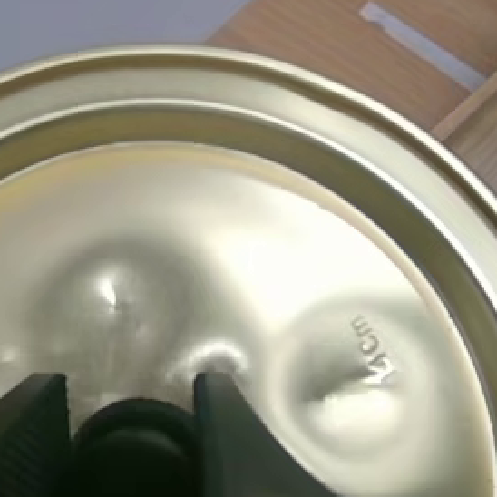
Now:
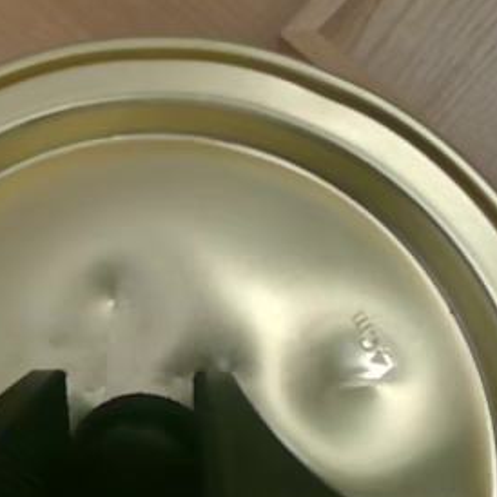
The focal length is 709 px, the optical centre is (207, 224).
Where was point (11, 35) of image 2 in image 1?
hidden
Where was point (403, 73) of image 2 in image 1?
hidden
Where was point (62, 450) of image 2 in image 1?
on the gripper
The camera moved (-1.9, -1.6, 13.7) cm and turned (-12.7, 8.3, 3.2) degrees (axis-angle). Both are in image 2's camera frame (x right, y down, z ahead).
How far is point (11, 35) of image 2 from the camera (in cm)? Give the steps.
Same point in image 1: hidden, so can't triangulate
Depth by eye ≈ 23.8 cm
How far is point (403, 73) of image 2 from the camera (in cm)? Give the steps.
Same point in image 1: hidden, so can't triangulate
Depth by eye ≈ 21.7 cm
